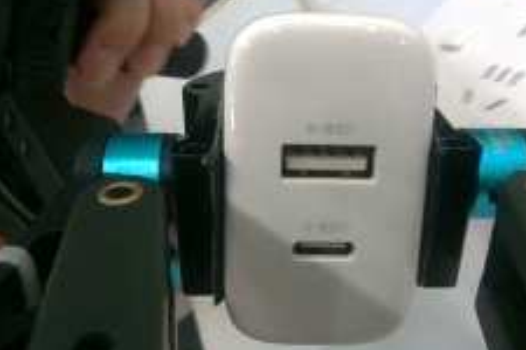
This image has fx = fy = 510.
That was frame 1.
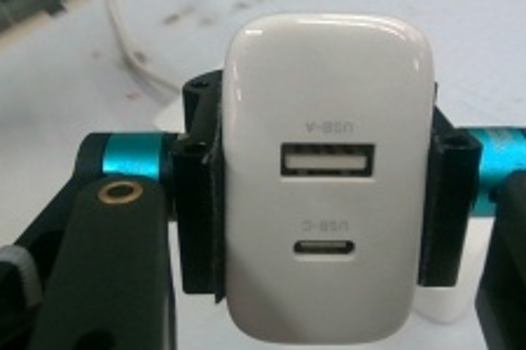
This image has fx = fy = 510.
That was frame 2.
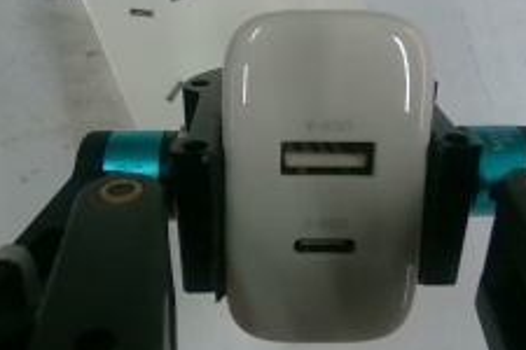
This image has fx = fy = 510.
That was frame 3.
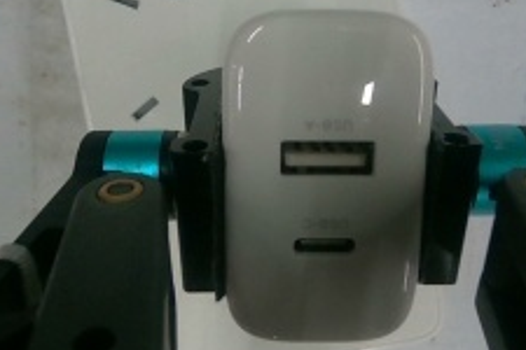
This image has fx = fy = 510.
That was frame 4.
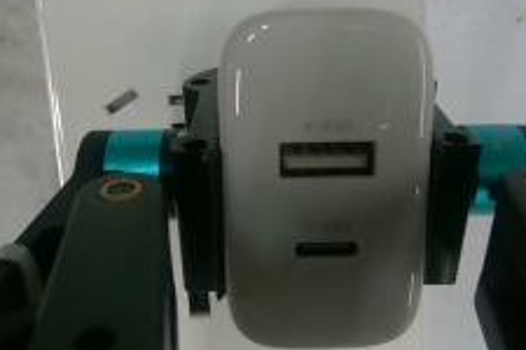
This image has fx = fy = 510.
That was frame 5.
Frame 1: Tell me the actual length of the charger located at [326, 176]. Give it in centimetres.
approx. 6.0 centimeters
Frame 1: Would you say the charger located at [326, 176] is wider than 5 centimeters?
nope
